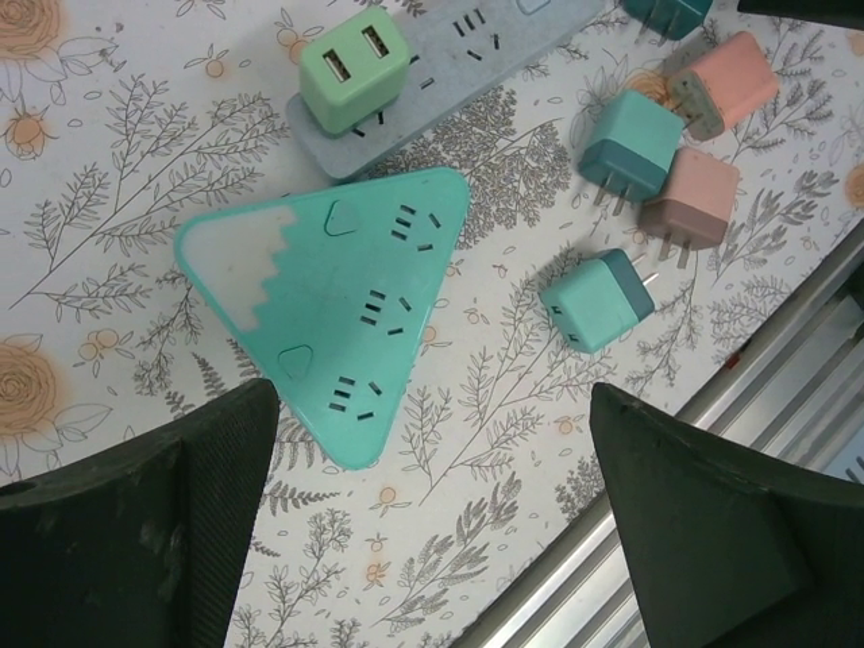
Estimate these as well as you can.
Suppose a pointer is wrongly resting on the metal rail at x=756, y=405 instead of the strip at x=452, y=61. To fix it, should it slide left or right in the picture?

left

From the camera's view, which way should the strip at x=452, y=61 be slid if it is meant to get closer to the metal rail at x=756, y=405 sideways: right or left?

right

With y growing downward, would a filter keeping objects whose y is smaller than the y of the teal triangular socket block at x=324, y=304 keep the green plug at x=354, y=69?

yes

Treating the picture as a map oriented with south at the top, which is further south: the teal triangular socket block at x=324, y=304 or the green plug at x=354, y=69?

the green plug

